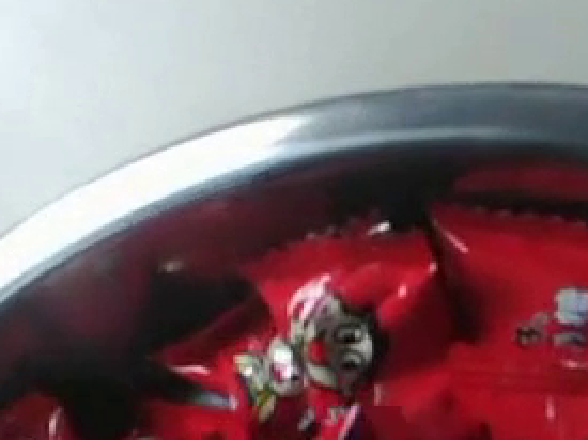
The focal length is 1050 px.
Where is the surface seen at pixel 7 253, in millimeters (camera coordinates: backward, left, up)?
(-145, 40, -5)

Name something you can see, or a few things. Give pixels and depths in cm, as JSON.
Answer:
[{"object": "red candies", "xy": [524, 432], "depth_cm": 12.9}]

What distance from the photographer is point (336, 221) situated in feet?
0.457

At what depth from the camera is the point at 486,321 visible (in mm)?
135

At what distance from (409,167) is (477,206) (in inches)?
0.48

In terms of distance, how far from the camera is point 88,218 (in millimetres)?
141

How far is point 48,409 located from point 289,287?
45mm

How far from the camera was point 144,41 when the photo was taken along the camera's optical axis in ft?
0.594

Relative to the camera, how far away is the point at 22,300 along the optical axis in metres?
0.146

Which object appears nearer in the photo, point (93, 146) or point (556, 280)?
point (556, 280)

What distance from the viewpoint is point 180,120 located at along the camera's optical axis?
17.7 cm

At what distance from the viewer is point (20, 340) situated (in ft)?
0.500

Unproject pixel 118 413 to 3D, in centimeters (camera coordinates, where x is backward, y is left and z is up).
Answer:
(-16.3, 2.7, -3.0)

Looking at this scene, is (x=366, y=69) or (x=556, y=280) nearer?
(x=556, y=280)

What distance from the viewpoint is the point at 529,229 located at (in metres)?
0.133

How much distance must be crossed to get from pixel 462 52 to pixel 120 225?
2.32 inches

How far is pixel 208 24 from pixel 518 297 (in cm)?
7.4

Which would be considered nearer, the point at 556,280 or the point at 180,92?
the point at 556,280
